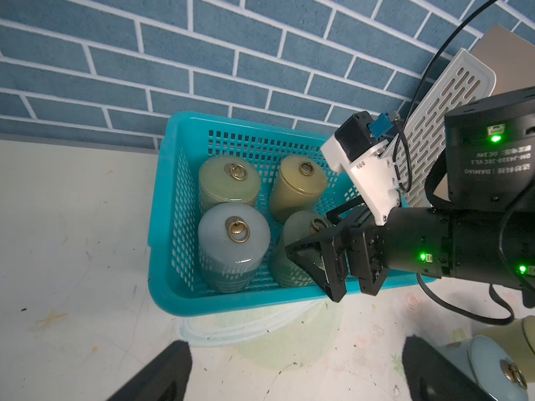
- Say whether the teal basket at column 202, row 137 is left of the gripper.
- Yes.
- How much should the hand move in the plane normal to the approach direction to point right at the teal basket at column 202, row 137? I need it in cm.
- Left 14.0 cm, up 3.4 cm.
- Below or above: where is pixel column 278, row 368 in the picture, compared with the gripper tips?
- Below.
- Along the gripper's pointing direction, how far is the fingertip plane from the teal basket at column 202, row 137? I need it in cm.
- 28.3 cm.
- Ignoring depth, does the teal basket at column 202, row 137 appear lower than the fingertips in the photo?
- No.
